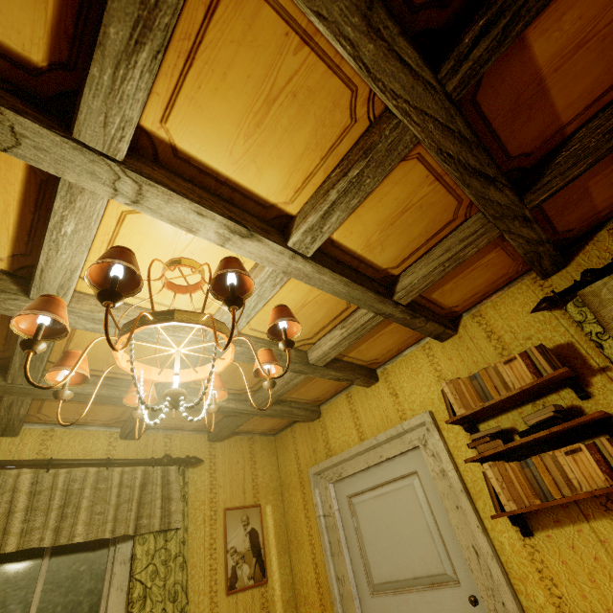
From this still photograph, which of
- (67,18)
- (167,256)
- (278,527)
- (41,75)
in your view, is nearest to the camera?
(67,18)

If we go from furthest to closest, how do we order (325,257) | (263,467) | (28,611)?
(263,467) > (28,611) > (325,257)

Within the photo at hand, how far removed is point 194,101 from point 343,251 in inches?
38.4

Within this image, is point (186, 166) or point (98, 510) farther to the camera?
point (98, 510)

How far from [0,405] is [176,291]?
5.11ft

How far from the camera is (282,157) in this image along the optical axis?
4.10 ft

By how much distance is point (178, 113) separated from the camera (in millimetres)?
1064

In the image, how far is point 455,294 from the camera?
2.27 m

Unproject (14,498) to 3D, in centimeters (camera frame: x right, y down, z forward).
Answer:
(-196, 129, 206)

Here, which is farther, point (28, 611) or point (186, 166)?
point (28, 611)

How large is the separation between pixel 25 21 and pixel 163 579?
326 cm

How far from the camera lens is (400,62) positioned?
3.19 ft

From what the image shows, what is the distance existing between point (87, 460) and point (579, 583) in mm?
3308

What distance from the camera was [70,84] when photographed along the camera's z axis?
0.95 meters

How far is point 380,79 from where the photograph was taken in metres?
1.00

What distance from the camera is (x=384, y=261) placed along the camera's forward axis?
1.85 m

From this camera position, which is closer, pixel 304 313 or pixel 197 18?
pixel 197 18

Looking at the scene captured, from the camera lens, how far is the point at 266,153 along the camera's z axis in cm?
123

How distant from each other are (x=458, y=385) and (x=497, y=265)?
869mm

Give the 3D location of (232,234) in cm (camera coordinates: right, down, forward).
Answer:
(-32, -32, 134)

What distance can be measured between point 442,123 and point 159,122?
1.03 meters

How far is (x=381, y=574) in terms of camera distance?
2.45 m

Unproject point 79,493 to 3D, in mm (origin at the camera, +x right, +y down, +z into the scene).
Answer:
(-1693, 1394, 2281)
